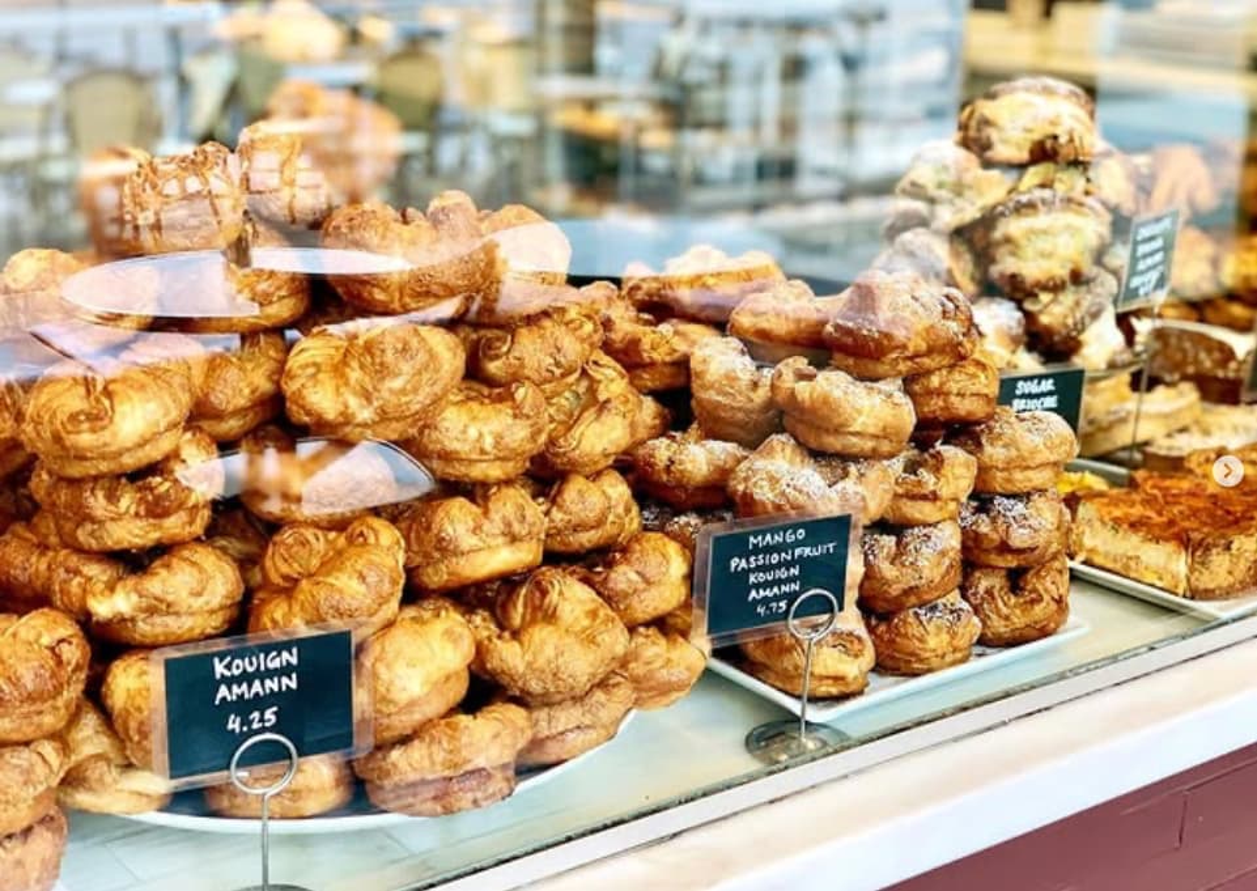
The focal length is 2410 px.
Can you estimate how far the golden kouign amann pastry at [136, 500] is from the white rectangular tray at [894, 682] in metres? Tell me briefly.

I get 0.50 m.

Can you estimate how far the spot at [100, 665] is from the chalkboard price sign at [253, 700] in metres? Tell me briefly.

I get 0.10 m.

Can you estimate how far the metal sign holder at [799, 730] is from the spot at [1057, 725] in metres? Tell me briefly.

I get 0.17 m.

Can you estimate how far the spot at [1053, 597] is from the spot at [1240, 646] in metres? Tell me briefly.

I get 0.15 m.

How much further away from here is the white rectangular tray at [894, 682] than the chalkboard price sign at [253, 700] in metres? Tell me briefly.

by 0.29 m

